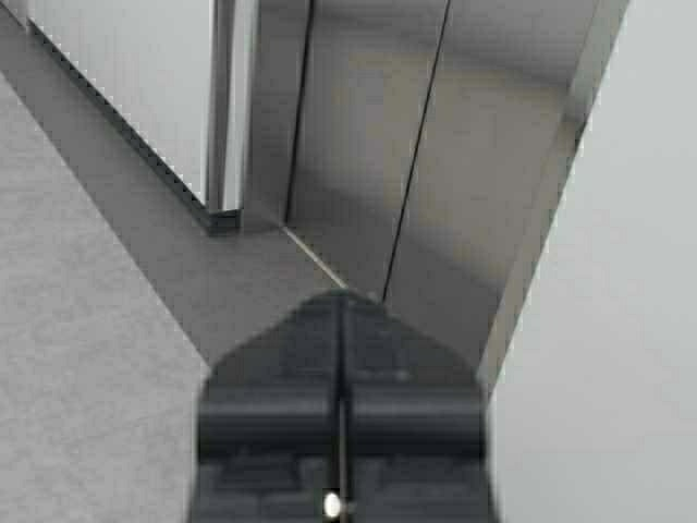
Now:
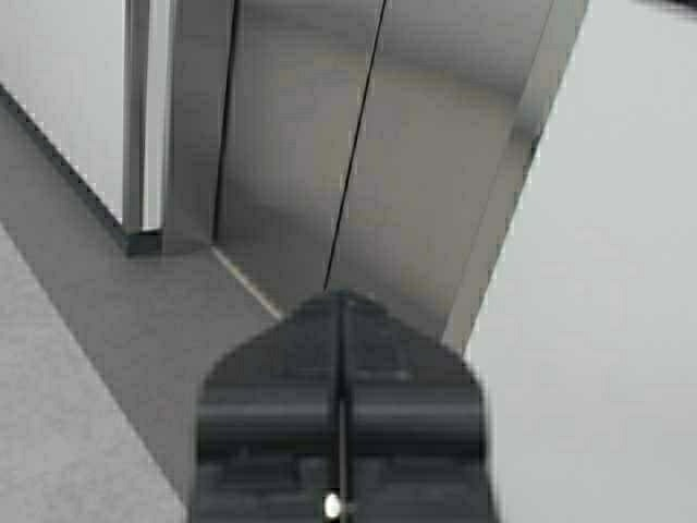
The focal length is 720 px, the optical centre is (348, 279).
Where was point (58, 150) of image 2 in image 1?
[145, 142]
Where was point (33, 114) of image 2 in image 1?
[119, 106]
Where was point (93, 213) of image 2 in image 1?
[179, 198]
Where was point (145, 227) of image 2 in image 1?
[224, 209]
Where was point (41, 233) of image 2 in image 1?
[132, 215]
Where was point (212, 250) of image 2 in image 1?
[285, 231]
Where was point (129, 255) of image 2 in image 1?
[210, 234]
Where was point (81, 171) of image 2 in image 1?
[168, 162]
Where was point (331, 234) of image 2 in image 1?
[396, 215]
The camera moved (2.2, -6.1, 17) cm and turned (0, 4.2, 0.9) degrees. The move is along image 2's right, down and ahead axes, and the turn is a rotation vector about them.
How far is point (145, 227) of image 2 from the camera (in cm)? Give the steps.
In image 1: (224, 209)
Lens distortion: small
Corrected for the turn = (224, 209) rotated by (0, -4.2, -0.9) degrees = (168, 210)
Shift in x = 168 - 145 = 23 px
Pixels from centre = 168 - 348 = -180 px
Depth = (focal length * move right - pixels from centre * move ahead) / shift = (720 * 2.2 - (-180) * 17) / 23 = (1584 - (-3060)) / 23 = 4644 / 23 = 201.9 cm
